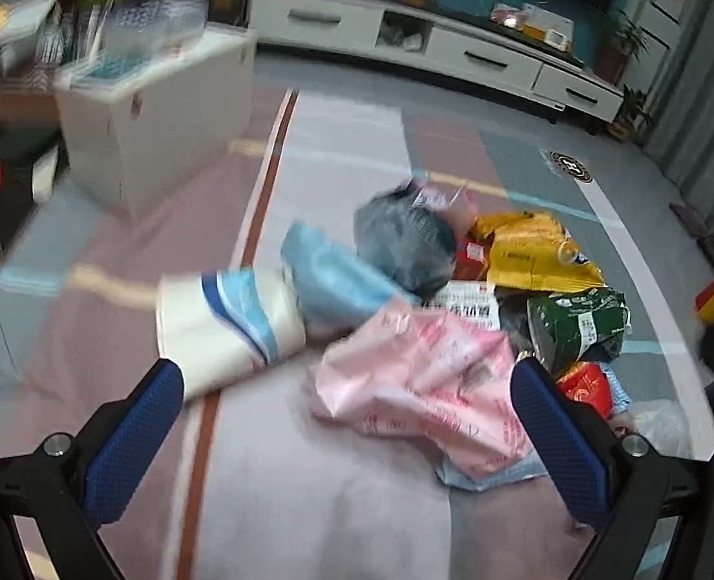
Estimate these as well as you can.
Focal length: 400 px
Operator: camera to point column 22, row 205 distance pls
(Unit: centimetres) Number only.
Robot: 27.4
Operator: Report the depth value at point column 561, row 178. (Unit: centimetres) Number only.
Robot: 51.8
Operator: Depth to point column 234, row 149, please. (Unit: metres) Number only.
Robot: 0.390
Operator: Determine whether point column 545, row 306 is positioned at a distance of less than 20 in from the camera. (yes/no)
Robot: Yes
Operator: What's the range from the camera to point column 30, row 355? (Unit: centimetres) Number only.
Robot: 19.9
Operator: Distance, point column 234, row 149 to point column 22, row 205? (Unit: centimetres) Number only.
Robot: 23.5
